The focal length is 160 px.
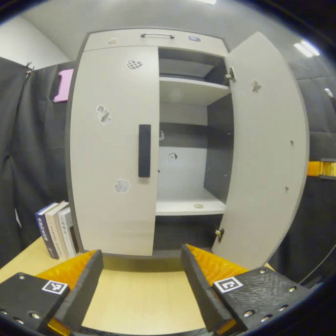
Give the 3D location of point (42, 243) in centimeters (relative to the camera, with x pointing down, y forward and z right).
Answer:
(45.7, 53.3, -63.6)

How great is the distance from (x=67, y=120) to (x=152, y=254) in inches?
23.56

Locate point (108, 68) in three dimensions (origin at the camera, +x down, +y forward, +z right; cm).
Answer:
(-36.0, 37.1, -16.7)

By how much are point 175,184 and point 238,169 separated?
399 millimetres

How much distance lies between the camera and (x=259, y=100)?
0.31 meters

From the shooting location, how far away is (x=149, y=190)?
44.7 centimetres

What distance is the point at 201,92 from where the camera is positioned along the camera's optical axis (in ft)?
1.74

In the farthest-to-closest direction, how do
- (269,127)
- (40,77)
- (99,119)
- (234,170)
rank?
(40,77) → (234,170) → (99,119) → (269,127)

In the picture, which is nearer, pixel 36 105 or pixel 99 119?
pixel 99 119

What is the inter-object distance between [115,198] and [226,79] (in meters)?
0.60

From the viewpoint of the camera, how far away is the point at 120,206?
0.44 metres

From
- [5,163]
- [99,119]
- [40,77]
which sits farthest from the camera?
[40,77]

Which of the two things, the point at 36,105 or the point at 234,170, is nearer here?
the point at 234,170

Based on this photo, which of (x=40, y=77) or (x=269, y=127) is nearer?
(x=269, y=127)

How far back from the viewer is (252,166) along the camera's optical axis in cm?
38.1

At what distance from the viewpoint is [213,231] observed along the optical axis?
1.944 feet

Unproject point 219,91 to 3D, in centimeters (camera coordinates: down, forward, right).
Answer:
(-31.6, 49.2, 20.1)

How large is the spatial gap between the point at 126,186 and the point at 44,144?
0.82 meters

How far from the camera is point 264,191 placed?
31.7 cm

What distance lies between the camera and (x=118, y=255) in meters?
0.48

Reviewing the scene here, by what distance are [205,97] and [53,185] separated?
1.08 m

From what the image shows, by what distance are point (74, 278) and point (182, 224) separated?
2.364ft

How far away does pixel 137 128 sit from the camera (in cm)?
41.5
